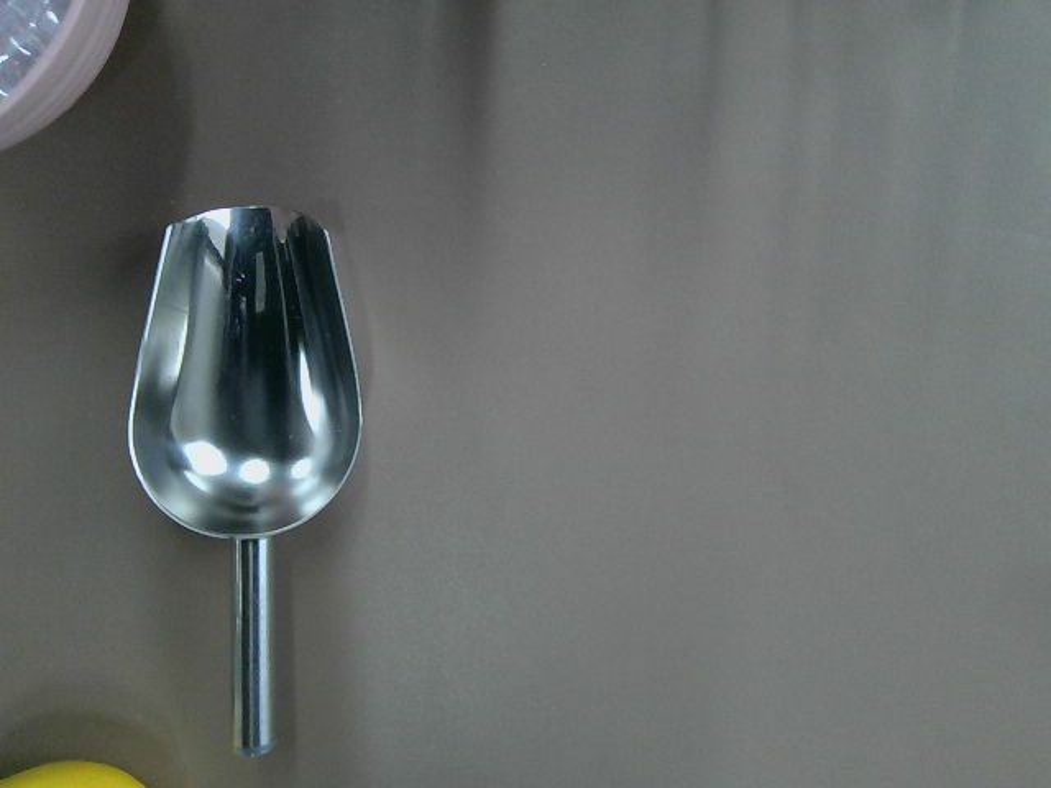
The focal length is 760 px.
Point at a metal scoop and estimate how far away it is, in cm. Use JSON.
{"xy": [248, 396], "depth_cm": 33.1}
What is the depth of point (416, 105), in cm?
35.1
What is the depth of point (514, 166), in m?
0.357
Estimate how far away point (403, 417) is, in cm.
36.9
